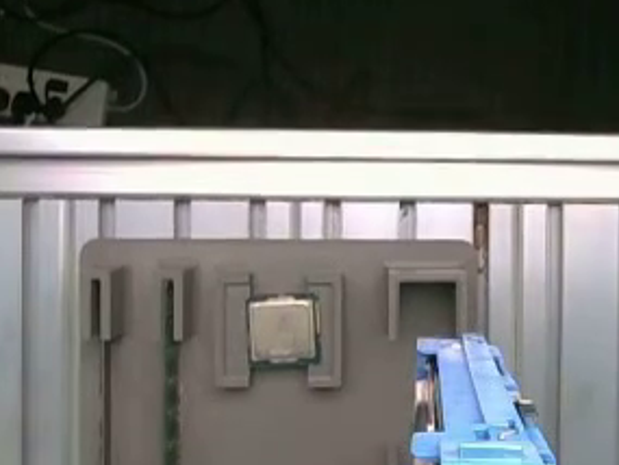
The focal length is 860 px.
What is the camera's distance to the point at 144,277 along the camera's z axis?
46.0 cm

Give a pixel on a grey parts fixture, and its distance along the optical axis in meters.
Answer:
(207, 426), 0.461 meters

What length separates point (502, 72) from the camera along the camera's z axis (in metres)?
1.25

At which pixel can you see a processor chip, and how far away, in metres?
[281, 327], 0.444 metres

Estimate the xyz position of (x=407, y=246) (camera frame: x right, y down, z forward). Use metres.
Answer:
(0.052, 0.007, 0.451)

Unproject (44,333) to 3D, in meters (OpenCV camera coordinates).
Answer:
(-0.137, 0.053, 0.475)

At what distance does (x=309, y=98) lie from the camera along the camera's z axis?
4.199 feet

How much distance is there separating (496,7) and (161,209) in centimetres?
91.6

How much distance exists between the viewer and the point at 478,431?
159mm

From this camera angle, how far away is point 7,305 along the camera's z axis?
1.564 feet

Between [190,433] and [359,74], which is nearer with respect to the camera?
[190,433]

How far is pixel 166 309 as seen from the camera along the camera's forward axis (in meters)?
0.44

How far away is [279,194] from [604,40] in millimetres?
939

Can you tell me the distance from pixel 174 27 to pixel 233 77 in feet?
0.37

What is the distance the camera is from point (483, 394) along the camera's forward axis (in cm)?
18.3

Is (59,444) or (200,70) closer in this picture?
(59,444)

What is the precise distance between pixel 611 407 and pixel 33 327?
0.31m

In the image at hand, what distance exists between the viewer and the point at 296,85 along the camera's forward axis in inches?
50.43

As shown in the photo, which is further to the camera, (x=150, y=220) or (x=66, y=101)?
(x=66, y=101)
